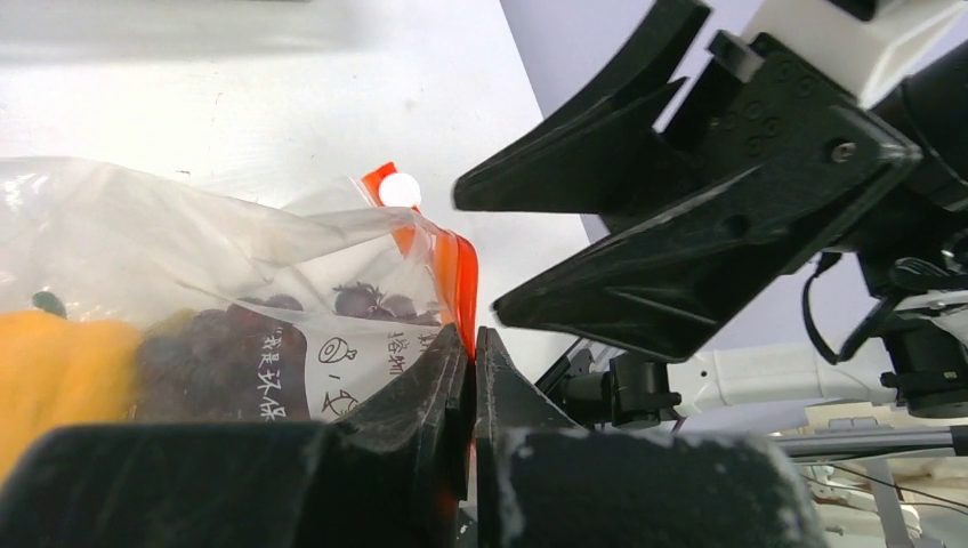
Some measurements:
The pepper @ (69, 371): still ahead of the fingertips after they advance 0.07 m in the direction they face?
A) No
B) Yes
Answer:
A)
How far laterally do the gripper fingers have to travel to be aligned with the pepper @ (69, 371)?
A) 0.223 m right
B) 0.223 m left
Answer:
B)
